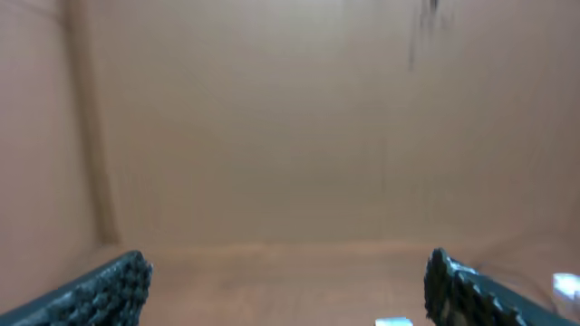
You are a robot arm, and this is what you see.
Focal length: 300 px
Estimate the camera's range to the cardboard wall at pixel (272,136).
Close to 85 cm.
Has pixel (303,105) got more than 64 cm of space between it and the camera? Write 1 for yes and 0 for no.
1
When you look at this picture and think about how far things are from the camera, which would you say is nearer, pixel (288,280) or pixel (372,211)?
Pixel (288,280), by the look of it.
